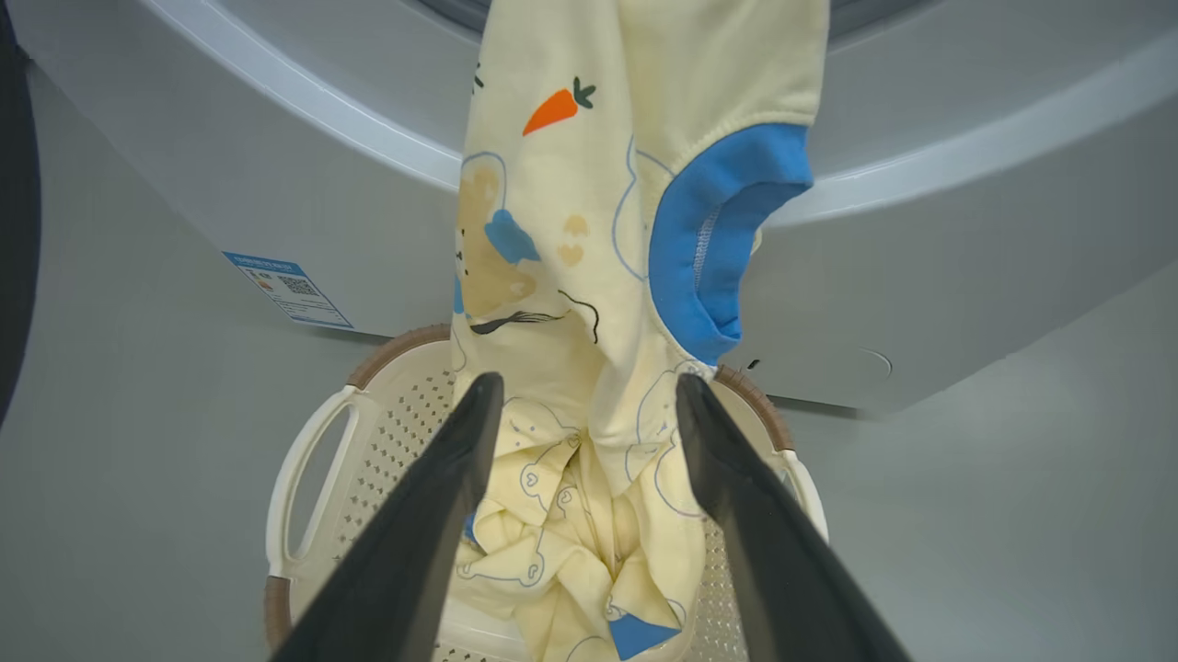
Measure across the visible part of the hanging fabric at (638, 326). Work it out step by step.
Physical size: about 16.8 cm
Endpoints: (454, 306), (739, 337)
Apparent size = sqrt((739 - 454)^2 + (337 - 306)^2) = 287 px
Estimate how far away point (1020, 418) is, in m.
0.457
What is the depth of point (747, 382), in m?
0.309
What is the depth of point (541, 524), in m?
0.338
